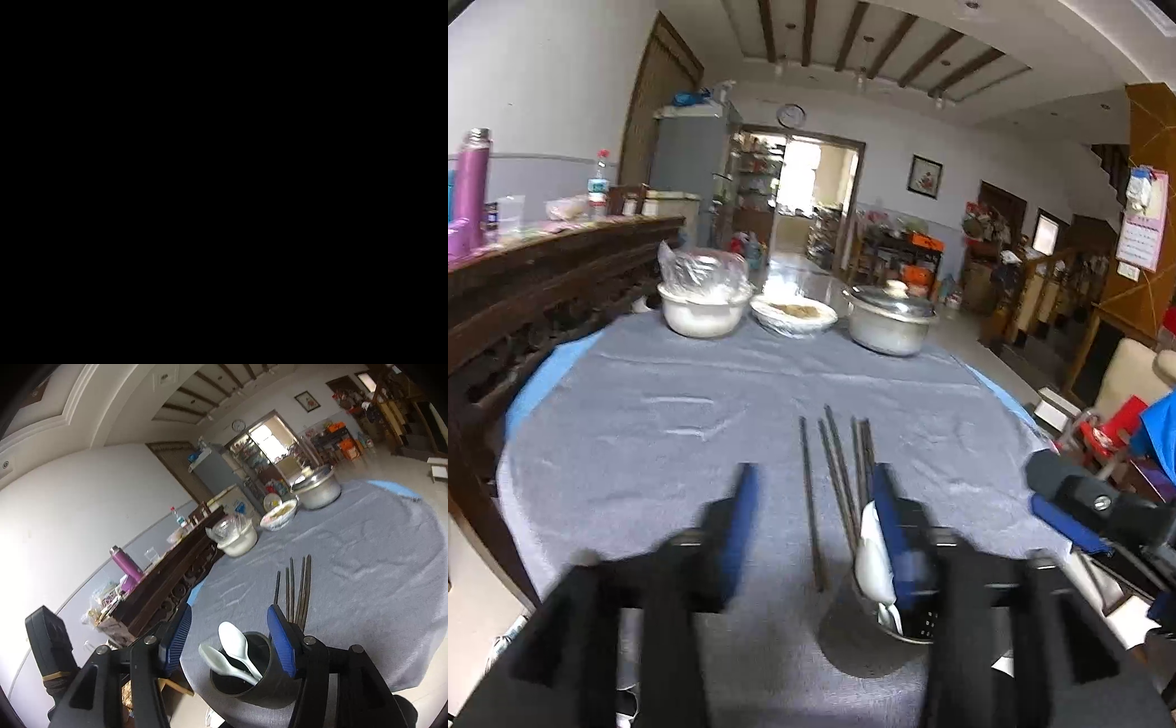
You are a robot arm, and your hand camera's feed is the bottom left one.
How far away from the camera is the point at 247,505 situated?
2.702 meters

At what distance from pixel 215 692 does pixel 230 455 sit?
155.00 inches

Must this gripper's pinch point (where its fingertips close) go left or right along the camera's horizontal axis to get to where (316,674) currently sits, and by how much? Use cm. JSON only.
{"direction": "right", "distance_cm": 3.5}

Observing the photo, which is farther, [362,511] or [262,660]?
[362,511]

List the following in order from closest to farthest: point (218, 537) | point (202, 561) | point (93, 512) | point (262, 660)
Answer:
point (262, 660)
point (218, 537)
point (202, 561)
point (93, 512)

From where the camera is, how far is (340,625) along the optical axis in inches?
7.88

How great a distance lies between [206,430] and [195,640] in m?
5.205

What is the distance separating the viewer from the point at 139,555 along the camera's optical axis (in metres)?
1.670

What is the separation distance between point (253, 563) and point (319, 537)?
0.238 metres

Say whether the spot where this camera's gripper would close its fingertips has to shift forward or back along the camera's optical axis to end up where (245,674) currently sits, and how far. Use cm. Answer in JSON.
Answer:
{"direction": "forward", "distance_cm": 3.9}

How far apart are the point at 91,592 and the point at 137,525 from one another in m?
0.955

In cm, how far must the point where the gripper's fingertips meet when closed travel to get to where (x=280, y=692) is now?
11.3

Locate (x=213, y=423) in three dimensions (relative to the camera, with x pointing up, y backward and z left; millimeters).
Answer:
(3714, -3518, 358)

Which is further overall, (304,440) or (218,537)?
(304,440)

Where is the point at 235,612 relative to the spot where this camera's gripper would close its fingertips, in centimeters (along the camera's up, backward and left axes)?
(-9.1, -29.3, -2.1)

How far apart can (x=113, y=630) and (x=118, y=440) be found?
108.20 inches

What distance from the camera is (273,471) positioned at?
417.2 cm

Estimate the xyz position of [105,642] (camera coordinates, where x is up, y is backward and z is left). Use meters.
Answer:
(-0.661, -1.035, 0.994)

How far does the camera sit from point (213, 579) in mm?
707

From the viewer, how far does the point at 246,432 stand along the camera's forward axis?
3699mm

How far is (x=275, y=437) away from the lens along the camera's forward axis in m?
3.685

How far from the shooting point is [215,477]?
9.811 feet

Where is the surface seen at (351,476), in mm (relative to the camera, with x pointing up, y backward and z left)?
(1363, -1971, -1995)

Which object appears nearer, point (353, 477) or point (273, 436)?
point (353, 477)

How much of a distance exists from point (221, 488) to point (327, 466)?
285.1cm

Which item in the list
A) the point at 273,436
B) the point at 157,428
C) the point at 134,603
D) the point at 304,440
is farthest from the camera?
the point at 273,436

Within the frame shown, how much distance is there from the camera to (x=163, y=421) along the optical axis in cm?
219.1
